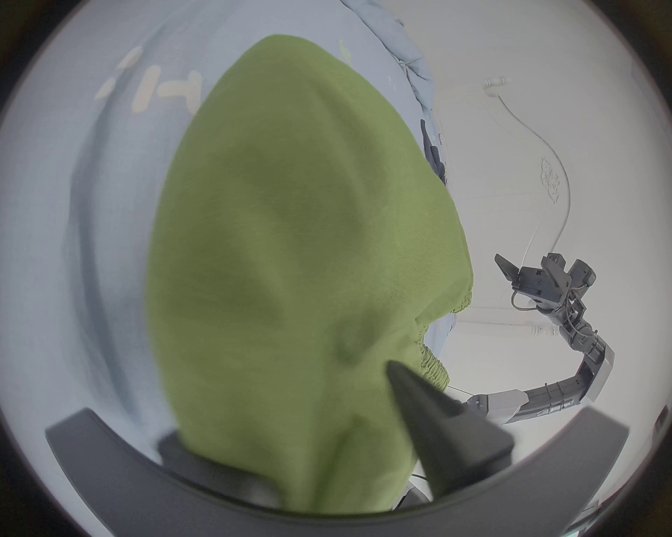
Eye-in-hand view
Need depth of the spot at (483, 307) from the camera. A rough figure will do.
709 mm.

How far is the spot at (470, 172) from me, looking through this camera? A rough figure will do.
The camera is 725 mm from the spot at (470, 172).

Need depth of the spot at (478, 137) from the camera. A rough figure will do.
Estimated at 669 mm.

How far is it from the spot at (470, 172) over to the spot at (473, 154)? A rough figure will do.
It's about 106 mm.

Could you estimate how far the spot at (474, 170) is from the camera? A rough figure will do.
711 mm or so.

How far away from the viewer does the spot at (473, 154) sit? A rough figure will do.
Roughly 705 mm from the viewpoint.

